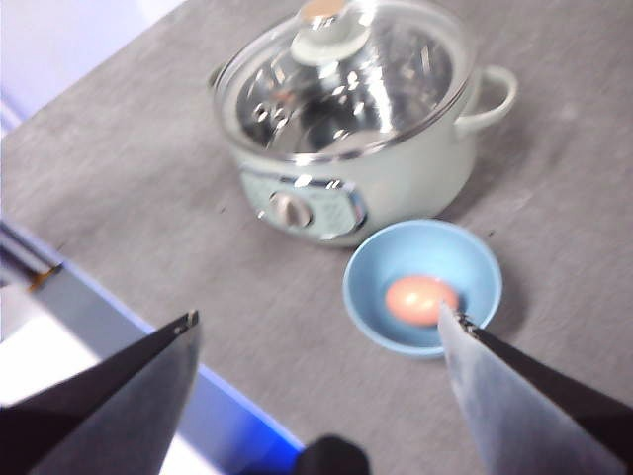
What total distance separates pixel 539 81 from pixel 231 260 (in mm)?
414

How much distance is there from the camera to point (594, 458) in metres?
0.07

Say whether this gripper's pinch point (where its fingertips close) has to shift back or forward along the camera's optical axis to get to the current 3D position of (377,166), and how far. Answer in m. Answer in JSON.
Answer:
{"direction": "forward", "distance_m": 0.212}

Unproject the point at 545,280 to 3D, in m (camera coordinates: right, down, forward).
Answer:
(0.191, 0.038, 0.388)

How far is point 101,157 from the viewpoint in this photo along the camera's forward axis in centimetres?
64.8

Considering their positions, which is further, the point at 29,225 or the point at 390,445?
the point at 29,225

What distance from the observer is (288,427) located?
364mm

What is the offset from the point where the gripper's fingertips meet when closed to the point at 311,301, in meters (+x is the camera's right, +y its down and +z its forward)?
(-0.013, 0.037, 0.295)

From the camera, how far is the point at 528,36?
0.58 m

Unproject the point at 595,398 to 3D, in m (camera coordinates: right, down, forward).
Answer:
(0.052, 0.031, 0.085)

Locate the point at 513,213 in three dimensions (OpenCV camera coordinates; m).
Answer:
(0.184, -0.022, 0.435)

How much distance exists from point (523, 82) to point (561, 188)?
0.17 metres

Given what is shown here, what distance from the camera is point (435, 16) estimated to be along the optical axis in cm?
41.3

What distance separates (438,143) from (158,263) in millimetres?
330

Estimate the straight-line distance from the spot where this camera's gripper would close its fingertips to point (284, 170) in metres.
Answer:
0.24

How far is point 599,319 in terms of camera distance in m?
0.36

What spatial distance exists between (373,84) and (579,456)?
0.45 metres

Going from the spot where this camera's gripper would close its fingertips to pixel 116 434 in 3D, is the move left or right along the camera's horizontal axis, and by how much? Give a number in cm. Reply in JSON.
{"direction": "left", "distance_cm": 3.9}

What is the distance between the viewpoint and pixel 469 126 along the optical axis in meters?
0.35

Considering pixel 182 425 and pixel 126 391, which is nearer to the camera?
pixel 126 391

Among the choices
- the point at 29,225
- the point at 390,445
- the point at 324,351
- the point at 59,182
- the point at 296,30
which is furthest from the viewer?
the point at 59,182

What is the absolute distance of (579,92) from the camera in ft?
1.66

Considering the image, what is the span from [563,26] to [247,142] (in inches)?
18.35

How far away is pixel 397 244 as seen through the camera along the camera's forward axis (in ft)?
1.30

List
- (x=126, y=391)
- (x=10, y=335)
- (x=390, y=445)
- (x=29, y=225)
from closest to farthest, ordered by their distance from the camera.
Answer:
(x=126, y=391) < (x=390, y=445) < (x=10, y=335) < (x=29, y=225)

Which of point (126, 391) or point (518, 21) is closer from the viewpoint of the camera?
point (126, 391)

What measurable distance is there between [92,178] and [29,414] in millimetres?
634
